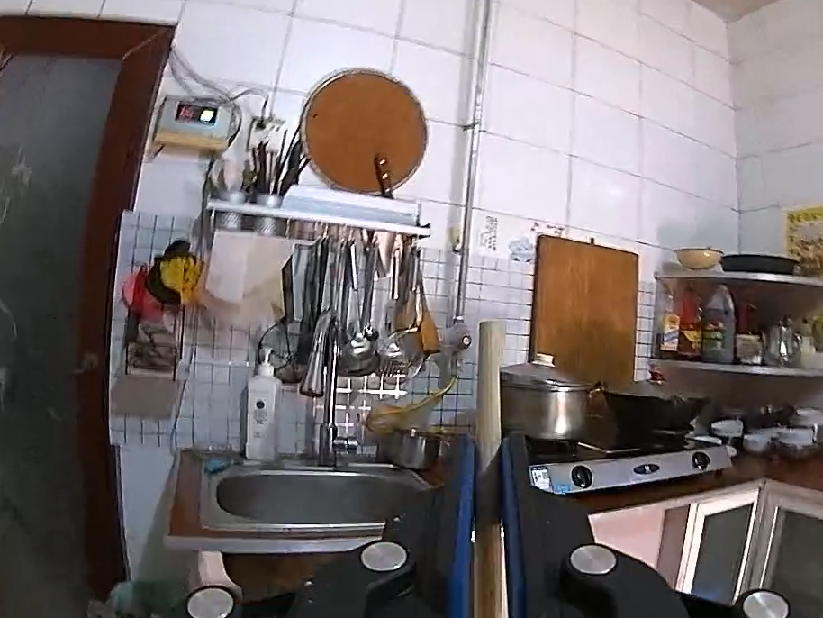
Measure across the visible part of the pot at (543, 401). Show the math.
Actual size ≈ 21.1 cm
Edges: (546, 355), (546, 440)
Apparent size = 440 − 355 = 85 px
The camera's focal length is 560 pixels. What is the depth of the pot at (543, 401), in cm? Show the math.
Depth = focal length × actual size / apparent size = 560 × 21.1 / 85 = 139.0 cm
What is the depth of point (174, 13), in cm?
121.4
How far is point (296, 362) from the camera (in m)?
1.35
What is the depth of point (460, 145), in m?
1.63
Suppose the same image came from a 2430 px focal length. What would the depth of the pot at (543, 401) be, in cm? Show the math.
Depth = focal length × actual size / apparent size = 2430 × 21.1 / 85 = 603.2 cm
